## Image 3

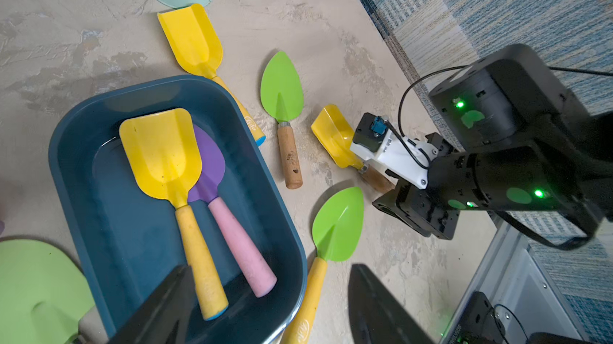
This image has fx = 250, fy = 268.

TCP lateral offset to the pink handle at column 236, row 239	Left by 3.6 centimeters
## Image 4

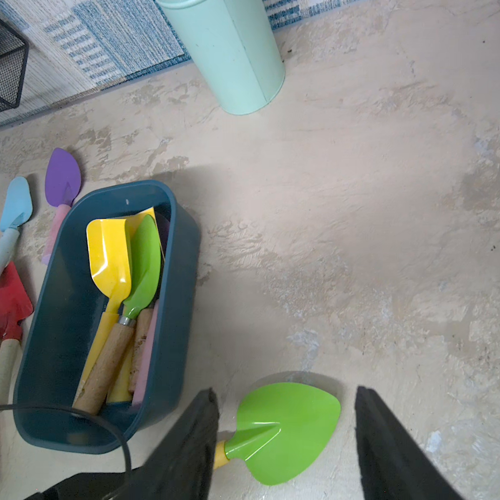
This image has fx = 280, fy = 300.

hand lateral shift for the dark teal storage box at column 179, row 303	Left by 10.8 centimeters
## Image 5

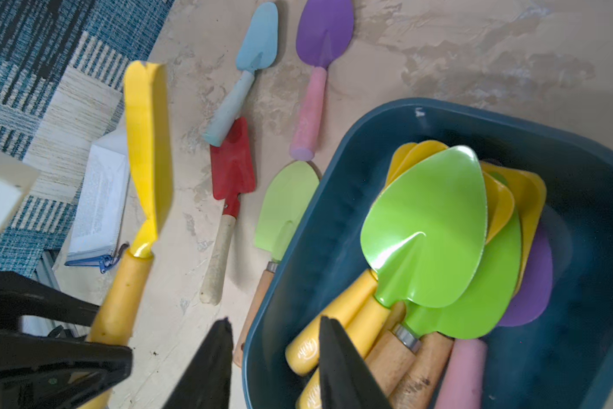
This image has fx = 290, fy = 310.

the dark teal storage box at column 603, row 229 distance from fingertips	20.0 centimeters
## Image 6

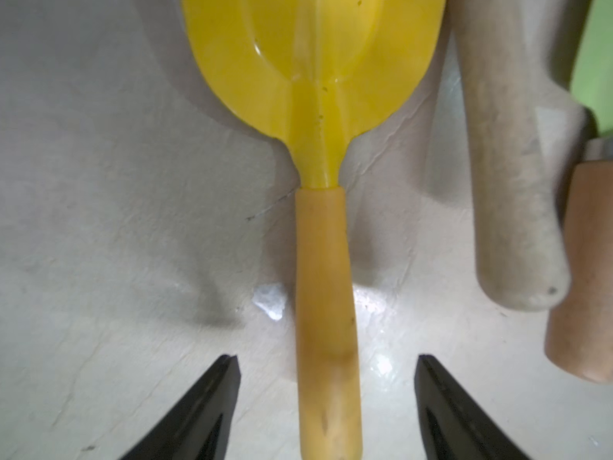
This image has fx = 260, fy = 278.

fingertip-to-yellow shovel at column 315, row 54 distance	9.8 centimeters
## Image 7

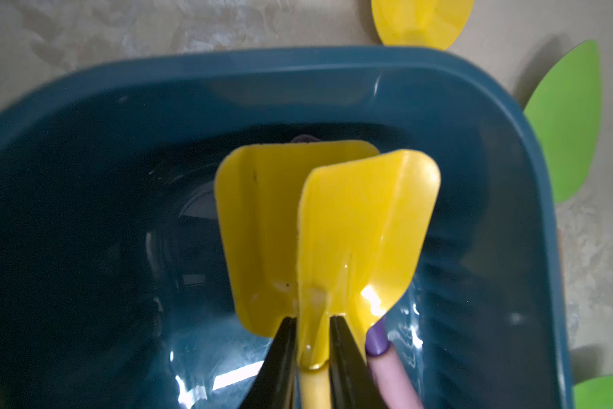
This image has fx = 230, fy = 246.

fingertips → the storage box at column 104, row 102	9.6 centimeters
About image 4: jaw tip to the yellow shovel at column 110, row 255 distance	30.2 centimeters
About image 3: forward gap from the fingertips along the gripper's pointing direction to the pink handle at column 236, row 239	12.0 centimeters
